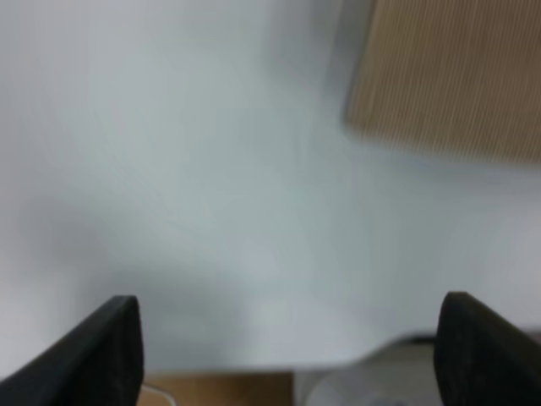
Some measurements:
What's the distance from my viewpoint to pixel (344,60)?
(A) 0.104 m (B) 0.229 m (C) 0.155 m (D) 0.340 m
D
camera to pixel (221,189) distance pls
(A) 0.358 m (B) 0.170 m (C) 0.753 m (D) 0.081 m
A
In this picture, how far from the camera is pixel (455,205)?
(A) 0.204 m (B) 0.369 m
B
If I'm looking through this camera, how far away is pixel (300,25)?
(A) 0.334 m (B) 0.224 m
A
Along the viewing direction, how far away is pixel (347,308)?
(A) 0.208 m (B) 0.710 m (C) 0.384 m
C
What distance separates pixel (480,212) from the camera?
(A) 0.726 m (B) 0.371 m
B
